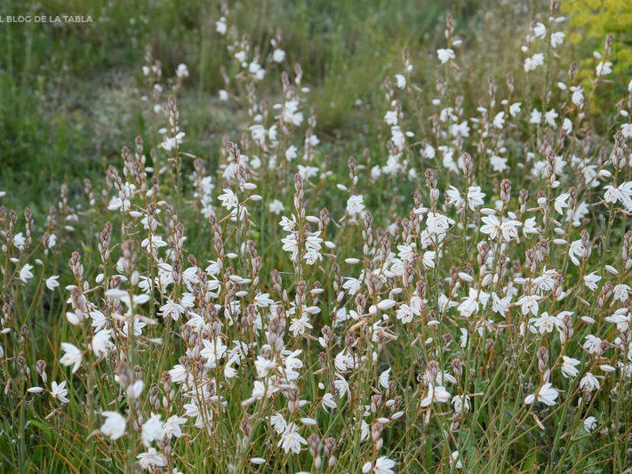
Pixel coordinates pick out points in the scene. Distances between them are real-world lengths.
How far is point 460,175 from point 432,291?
1.90m

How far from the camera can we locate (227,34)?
7060 millimetres

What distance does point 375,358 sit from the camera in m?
1.87

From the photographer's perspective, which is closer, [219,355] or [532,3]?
[219,355]

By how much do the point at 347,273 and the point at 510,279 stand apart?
3.12 feet

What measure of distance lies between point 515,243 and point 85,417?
1.65m

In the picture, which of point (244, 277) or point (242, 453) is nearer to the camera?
point (242, 453)

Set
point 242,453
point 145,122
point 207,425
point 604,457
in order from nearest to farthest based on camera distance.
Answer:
point 242,453 < point 207,425 < point 604,457 < point 145,122

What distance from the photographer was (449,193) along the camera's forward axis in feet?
7.42

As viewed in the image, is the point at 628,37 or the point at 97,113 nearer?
the point at 628,37

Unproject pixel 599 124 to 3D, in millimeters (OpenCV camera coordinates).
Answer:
(2301, -909, 5593)

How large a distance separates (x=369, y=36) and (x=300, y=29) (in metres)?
0.76

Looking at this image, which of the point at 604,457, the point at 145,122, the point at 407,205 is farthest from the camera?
the point at 145,122

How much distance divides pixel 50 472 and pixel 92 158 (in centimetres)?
331

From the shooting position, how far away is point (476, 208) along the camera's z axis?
3.59 meters

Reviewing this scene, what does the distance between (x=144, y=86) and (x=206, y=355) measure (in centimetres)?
500

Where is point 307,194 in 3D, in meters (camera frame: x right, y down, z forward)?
(-0.06, -0.28, 4.50)

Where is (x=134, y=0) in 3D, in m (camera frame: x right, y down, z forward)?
(-1.92, -2.51, 7.42)

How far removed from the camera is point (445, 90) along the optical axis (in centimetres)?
353

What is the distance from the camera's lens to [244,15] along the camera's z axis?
7385mm

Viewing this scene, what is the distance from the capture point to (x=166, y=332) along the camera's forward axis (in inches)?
85.7

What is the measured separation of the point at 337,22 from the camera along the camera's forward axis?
7.95 metres

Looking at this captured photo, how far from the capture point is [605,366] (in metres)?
1.95
